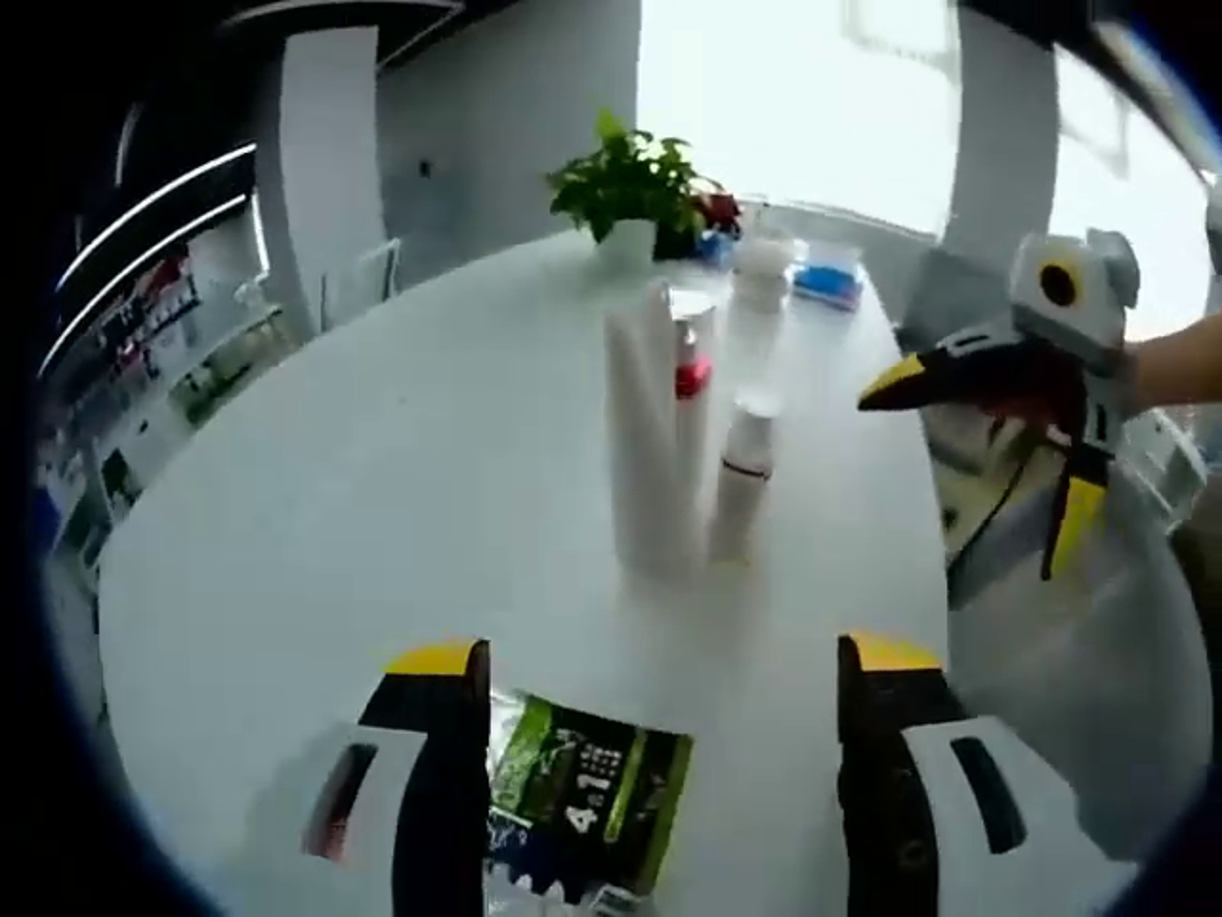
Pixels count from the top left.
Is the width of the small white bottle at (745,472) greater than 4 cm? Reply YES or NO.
NO

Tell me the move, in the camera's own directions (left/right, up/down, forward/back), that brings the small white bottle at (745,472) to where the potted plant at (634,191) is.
8.9 cm to the left, then 58.9 cm up, then 48.1 cm forward

